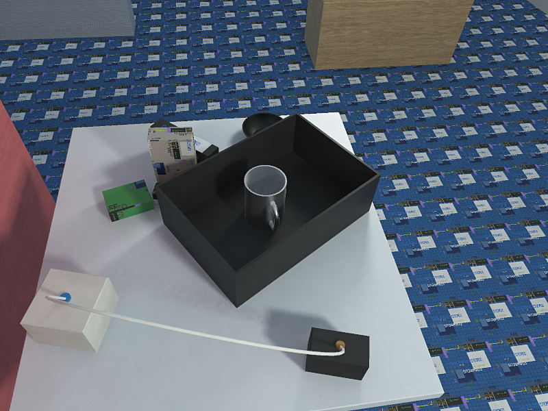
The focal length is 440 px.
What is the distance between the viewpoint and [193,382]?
0.735 meters

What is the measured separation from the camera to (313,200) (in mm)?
1003

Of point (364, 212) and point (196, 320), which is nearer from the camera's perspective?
point (196, 320)

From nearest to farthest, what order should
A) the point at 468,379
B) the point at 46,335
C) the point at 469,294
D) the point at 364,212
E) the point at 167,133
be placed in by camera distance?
the point at 46,335 < the point at 167,133 < the point at 364,212 < the point at 468,379 < the point at 469,294

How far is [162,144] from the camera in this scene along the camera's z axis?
2.952 feet

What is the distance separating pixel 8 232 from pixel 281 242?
0.696 meters

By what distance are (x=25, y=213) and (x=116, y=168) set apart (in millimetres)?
305

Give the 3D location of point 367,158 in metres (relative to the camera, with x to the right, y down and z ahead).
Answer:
(0.483, -0.242, 2.247)

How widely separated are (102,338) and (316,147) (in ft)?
1.977

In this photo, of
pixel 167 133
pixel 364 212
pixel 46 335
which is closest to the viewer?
pixel 46 335

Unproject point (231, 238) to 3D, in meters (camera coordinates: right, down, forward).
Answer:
(-0.090, 0.069, 0.925)

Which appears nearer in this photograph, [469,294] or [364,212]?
[364,212]

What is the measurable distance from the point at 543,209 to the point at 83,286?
208.7cm

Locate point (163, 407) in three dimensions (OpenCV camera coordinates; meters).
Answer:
(-0.180, 0.329, 0.707)

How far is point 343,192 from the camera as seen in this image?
3.352 feet

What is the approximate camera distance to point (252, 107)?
2.479m

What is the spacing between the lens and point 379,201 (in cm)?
206.3

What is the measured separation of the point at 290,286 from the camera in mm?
860

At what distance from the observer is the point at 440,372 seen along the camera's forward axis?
1552 mm

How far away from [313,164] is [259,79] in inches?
68.44

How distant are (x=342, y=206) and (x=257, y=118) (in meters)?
0.409

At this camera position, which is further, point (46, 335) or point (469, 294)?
point (469, 294)

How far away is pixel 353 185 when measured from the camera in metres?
0.985
